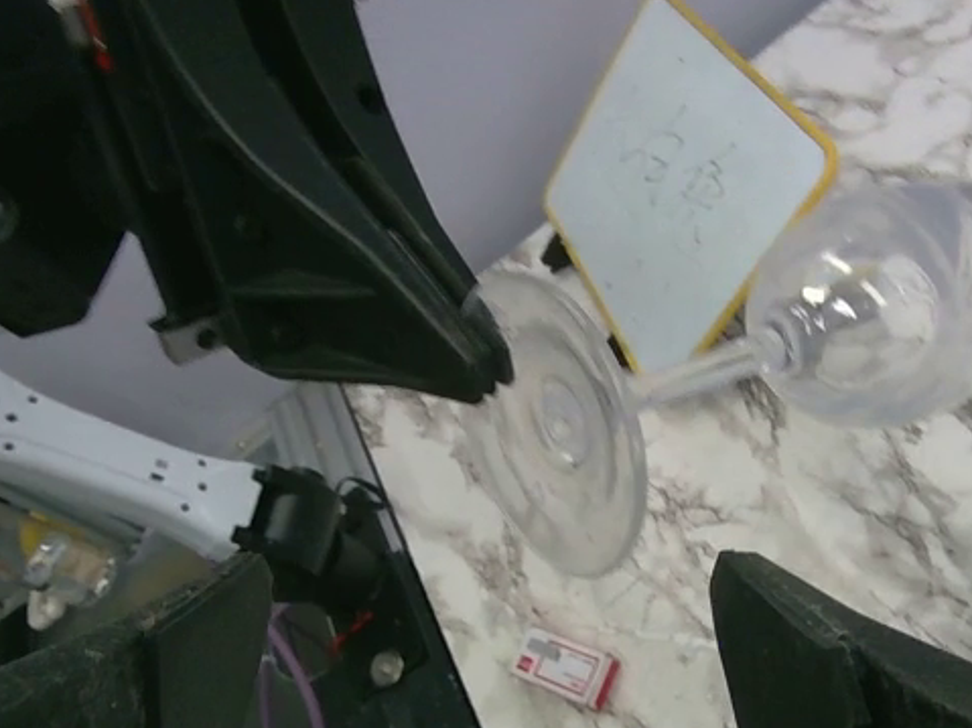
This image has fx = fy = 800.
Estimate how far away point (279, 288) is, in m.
0.205
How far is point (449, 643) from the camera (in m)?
0.610
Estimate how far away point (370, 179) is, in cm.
19.2
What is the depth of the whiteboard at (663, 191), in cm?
60.6
